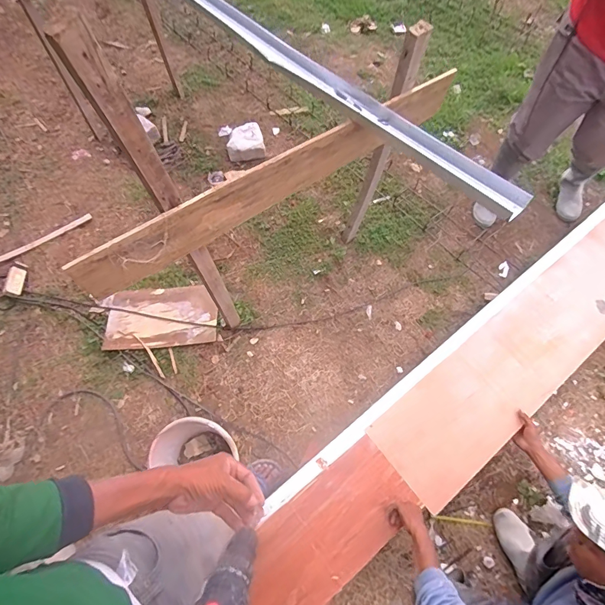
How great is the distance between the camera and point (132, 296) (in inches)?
67.83

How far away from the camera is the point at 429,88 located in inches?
44.78

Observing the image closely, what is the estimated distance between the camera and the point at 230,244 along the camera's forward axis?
6.073 feet

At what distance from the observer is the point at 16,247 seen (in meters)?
1.775

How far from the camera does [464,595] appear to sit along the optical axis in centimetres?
99.6

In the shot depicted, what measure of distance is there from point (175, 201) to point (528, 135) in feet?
4.408

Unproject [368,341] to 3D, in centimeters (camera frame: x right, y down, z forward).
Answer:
(27.8, 16.6, 162.3)

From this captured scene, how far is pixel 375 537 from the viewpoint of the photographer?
45.48 inches

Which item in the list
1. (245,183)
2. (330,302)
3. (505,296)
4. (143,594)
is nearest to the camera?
(143,594)

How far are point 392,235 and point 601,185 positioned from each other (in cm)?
108.9

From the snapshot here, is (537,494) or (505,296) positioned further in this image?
(505,296)

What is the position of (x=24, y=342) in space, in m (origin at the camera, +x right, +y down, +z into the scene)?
(-1.166, 0.167, 1.613)

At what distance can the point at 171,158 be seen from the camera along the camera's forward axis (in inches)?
83.15

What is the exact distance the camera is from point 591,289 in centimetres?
149.4

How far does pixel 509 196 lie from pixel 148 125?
194.8 cm

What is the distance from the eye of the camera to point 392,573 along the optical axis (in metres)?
1.250

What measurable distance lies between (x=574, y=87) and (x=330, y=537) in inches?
63.83

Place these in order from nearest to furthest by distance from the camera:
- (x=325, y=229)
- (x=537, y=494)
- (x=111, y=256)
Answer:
(x=111, y=256) < (x=537, y=494) < (x=325, y=229)

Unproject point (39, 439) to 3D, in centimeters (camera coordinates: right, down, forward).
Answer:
(-99.1, 51.6, 145.1)

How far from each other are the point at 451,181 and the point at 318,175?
1170mm

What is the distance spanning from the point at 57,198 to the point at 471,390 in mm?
2091

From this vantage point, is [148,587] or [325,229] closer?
[148,587]

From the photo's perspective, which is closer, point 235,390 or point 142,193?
point 235,390
